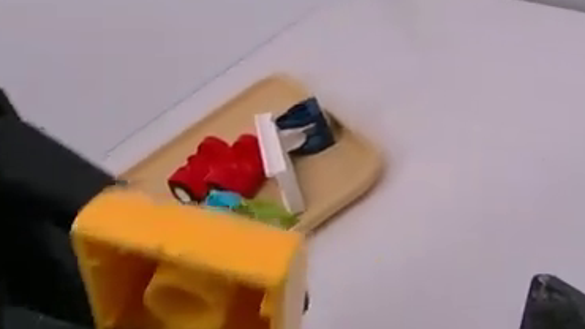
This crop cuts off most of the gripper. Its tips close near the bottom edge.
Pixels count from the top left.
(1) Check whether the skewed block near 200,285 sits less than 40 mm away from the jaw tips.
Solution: yep
